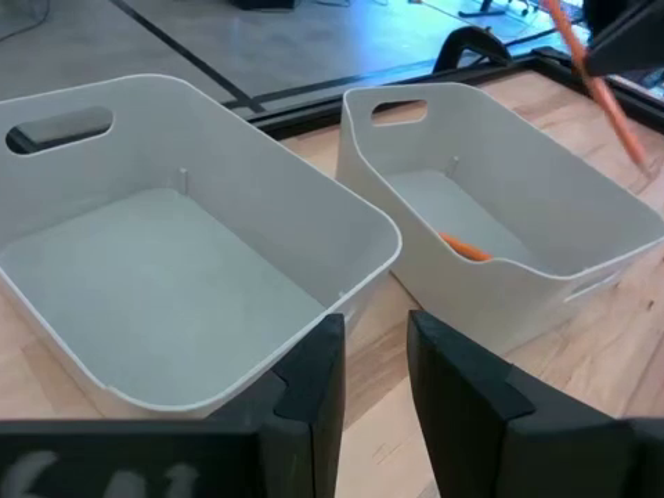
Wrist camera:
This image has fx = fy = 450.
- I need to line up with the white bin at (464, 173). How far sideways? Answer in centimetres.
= 10.4 right
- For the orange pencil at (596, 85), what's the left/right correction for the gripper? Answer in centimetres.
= 13.3 right
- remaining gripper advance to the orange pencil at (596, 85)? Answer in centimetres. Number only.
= 16.3
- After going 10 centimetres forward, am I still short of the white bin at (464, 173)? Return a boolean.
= true
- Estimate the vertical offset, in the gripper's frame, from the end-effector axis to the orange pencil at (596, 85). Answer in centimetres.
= 5.9 up
